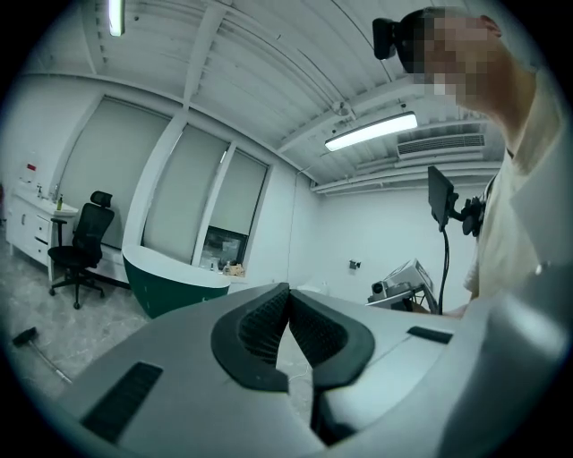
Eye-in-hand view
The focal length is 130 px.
From where the camera is, is point [274, 257] the more distant one compared to point [192, 170]? Return a boolean.

True

Guess how far point [220, 232] is from the lens. Measure in meters.

2.11 meters or so.

Less than 1 meter from the camera: is that where point [230, 207] is? Return a boolean.

False

How far would I have to move to get from point [226, 196] to point [216, 119] in a straight line? Measure in meters.

I'd say 1.34 meters.

In terms of depth, which comes first from the camera: point [226, 196] or point [338, 202]?

Point [226, 196] is closest.

How far from the camera would you say point [216, 119] is? Measure in meters.

1.75 meters.

